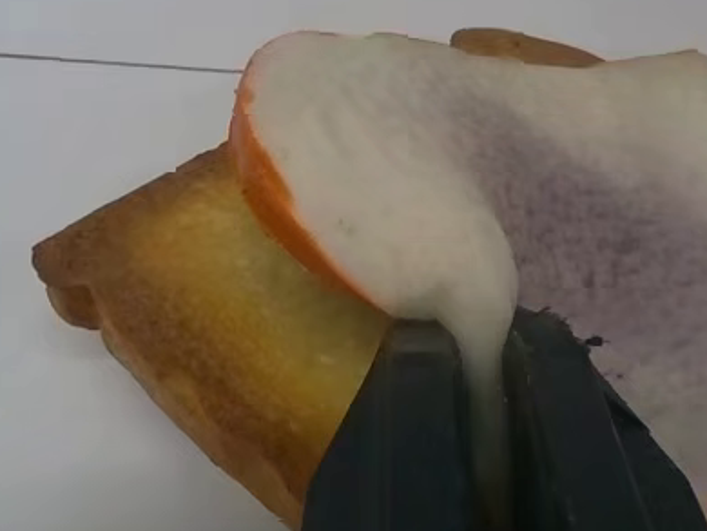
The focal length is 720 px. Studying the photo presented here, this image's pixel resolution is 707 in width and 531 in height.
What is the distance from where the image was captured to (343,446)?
70mm

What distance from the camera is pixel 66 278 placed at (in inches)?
5.10

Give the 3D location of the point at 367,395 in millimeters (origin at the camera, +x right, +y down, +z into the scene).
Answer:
(1, 14, 75)

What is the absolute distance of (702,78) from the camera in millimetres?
156

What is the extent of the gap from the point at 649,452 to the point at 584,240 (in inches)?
2.28

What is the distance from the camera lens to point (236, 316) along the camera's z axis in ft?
0.40

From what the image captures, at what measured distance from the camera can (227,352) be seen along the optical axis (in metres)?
0.12

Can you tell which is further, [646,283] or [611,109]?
[611,109]

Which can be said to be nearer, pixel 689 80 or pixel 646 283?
pixel 646 283

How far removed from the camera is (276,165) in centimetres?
11.2

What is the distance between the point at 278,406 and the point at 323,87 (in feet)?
0.17

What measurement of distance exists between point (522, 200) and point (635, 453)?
61 millimetres

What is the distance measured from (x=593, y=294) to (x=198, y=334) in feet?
0.21

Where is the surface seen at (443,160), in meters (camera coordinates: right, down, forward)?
(0.015, -0.017, 0.115)

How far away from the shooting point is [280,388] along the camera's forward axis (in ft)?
0.37

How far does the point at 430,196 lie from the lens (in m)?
0.10

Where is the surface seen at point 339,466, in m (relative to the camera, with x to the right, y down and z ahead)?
(-0.001, 0.019, 0.068)

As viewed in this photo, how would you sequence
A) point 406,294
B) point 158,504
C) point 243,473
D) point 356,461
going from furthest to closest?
1. point 158,504
2. point 243,473
3. point 406,294
4. point 356,461

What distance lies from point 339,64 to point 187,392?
6.1 centimetres

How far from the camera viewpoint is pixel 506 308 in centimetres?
9.1

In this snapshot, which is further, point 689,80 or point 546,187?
point 689,80

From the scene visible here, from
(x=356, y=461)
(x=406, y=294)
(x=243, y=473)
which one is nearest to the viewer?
(x=356, y=461)

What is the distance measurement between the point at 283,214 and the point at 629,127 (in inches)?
2.99
